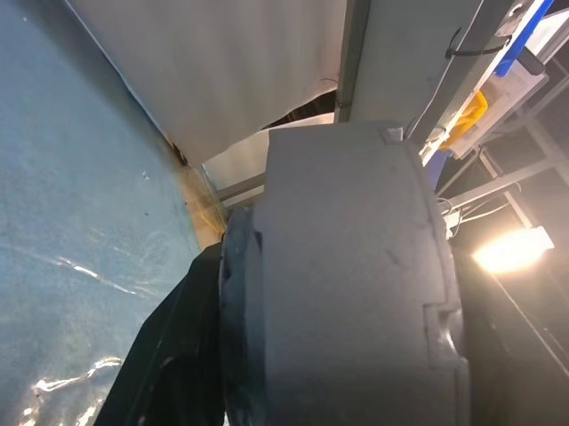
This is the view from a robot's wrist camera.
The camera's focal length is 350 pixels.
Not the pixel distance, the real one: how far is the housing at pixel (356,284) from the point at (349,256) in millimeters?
5 millimeters
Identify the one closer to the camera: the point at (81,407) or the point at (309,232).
The point at (309,232)
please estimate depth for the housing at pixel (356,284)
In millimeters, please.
61 millimeters
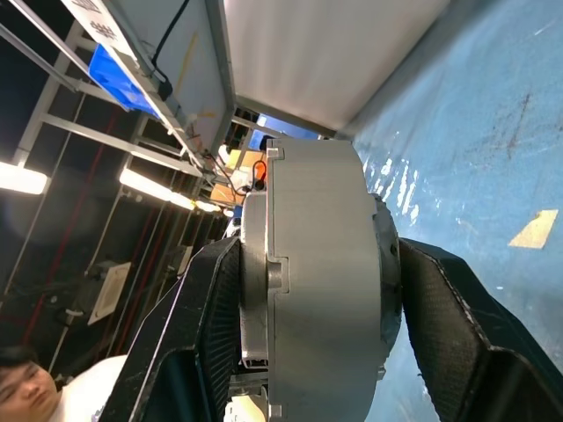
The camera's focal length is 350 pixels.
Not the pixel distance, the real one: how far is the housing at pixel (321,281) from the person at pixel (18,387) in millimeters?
1102 millimeters
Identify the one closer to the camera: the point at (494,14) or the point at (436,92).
The point at (494,14)
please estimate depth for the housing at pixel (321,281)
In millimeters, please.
79 millimeters
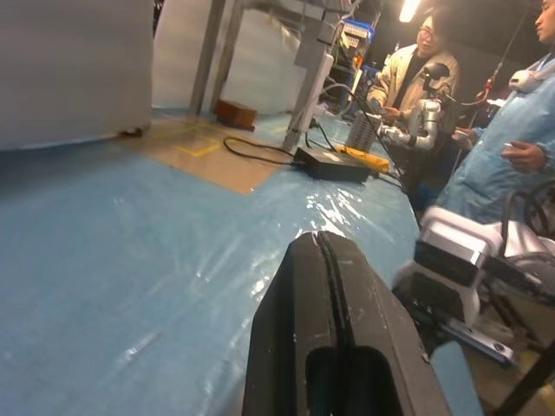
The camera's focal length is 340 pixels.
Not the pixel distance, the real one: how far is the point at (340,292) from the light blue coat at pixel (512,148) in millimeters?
1179 millimeters
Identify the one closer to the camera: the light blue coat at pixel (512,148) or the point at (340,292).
The point at (340,292)
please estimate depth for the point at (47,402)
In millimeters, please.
220 millimeters
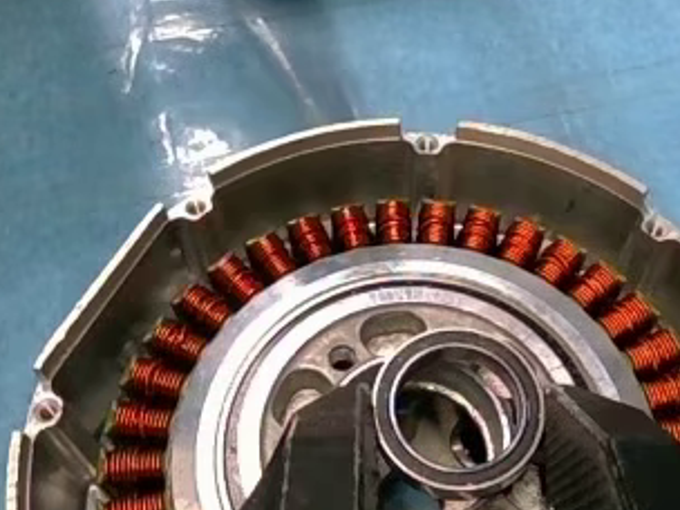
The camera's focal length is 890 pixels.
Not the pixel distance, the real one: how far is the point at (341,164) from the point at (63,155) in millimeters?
77 millimeters
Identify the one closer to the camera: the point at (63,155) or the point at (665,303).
The point at (665,303)
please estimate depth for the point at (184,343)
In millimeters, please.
117 millimeters
